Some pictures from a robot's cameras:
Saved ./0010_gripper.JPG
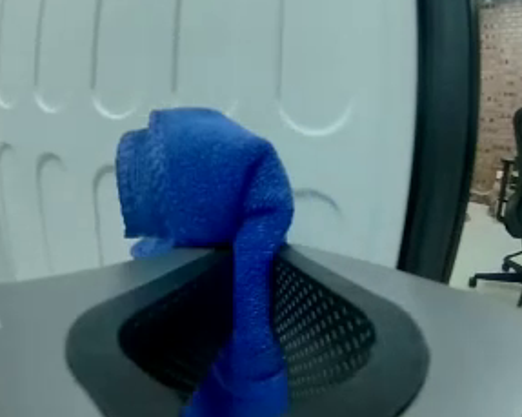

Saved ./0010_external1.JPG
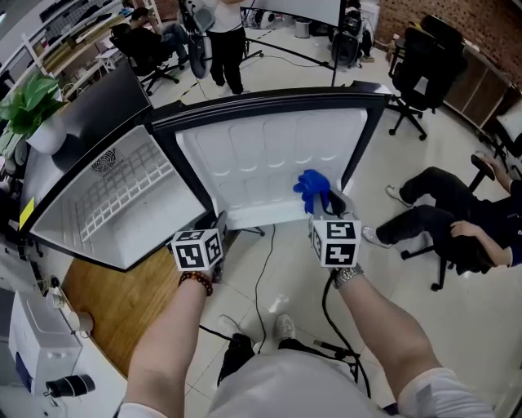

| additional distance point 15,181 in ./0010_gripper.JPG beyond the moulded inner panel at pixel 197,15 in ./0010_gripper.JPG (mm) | 68 |
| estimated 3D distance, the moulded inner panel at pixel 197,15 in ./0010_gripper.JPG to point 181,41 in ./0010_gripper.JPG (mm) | 18 |
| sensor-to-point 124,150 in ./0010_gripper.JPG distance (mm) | 82 |
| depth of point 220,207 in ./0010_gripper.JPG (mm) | 83 |
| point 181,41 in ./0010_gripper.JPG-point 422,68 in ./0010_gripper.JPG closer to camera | point 422,68 in ./0010_gripper.JPG |
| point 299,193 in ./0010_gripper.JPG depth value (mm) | 157 |
